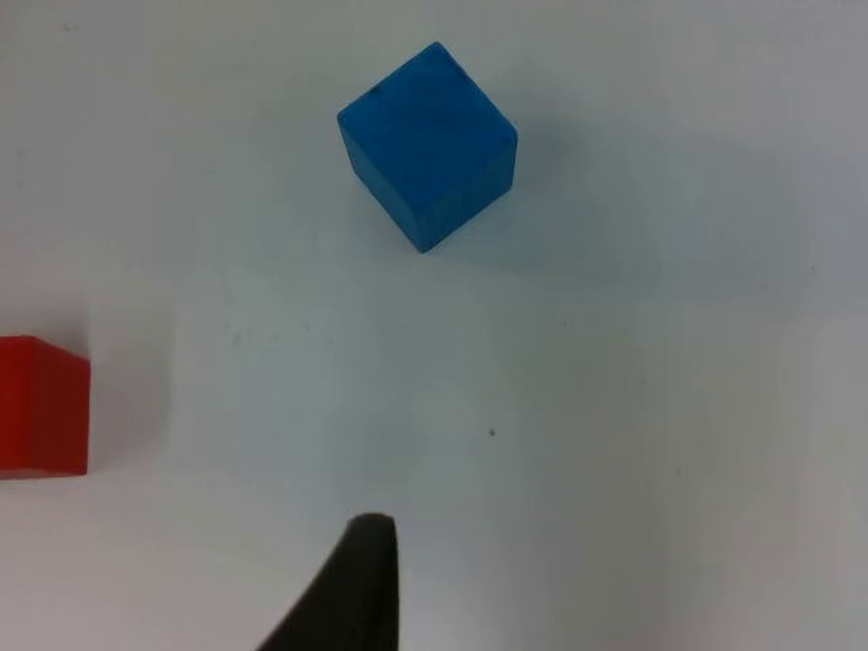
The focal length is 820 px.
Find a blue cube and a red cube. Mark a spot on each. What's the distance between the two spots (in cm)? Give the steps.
Blue cube: at (427, 143), depth ~ 30.6 cm
Red cube: at (41, 407), depth ~ 30.0 cm
Gap across the image ~ 17.0 cm
Depth gap = 30.6 - 30.0 = 0.6 cm
Distance = sqrt(gap across the image**2 + depth gap**2) = sqrt(17.0**2 + 0.6**2) = 17.0 cm
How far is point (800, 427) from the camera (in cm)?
32.9
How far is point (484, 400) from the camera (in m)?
0.34
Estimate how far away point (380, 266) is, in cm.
35.1
